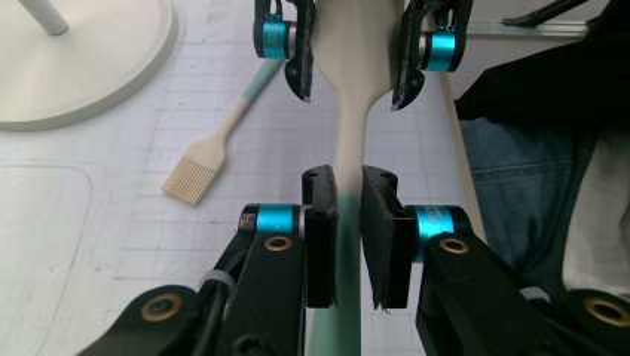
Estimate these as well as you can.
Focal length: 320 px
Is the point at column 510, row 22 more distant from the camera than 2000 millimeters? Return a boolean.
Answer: false
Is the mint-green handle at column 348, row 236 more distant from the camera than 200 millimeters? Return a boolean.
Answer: false
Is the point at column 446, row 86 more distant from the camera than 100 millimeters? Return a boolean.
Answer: true
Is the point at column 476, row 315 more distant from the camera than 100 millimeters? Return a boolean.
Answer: false
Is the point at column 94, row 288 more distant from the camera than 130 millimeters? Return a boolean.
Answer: true
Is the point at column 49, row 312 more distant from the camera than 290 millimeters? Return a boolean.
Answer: false
